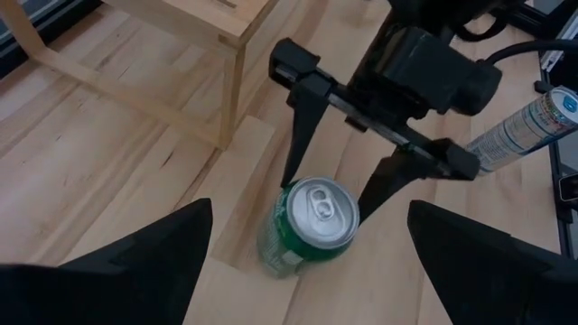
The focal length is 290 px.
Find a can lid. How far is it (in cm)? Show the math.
Pixel: (321, 204)
Opposite edges: (323, 178), (323, 248)
Size in pixels = 248 − 178 = 70 px
Real size ≈ 5.1 cm
Distance = focal length × real size / size in pixels = 290 × 5.1 / 70 = 21.1 cm
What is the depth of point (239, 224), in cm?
31.2
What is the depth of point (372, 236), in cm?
34.3
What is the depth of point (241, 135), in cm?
36.0
